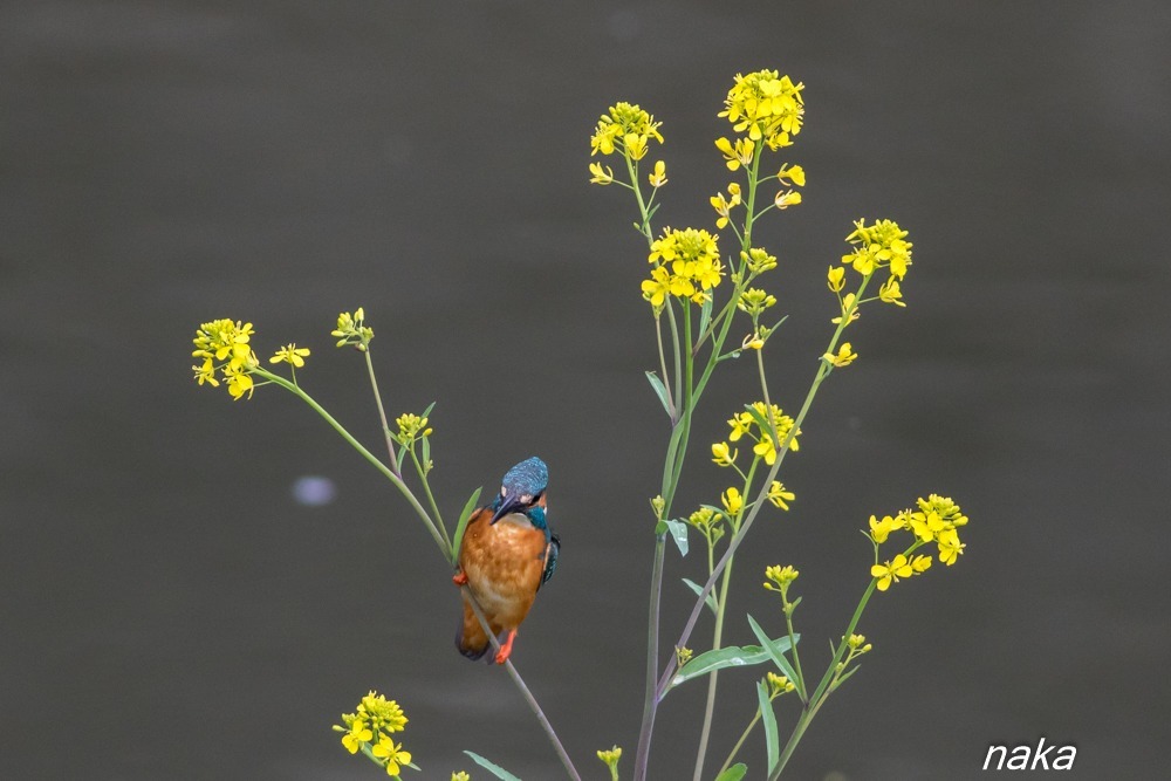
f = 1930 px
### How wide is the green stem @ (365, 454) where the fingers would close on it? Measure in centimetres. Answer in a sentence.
The breadth of the green stem @ (365, 454) is about 0.5 cm.

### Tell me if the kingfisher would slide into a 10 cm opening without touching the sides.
Yes.

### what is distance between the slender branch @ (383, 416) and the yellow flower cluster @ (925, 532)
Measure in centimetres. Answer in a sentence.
A straight line from the slender branch @ (383, 416) to the yellow flower cluster @ (925, 532) would be 32.8 cm long.

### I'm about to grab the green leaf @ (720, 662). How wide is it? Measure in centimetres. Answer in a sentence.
The real width of the green leaf @ (720, 662) is roughly 1.3 cm.

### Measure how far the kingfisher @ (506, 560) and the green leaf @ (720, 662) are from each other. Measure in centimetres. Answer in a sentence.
The straight-line distance between the kingfisher @ (506, 560) and the green leaf @ (720, 662) is 14.8 cm.

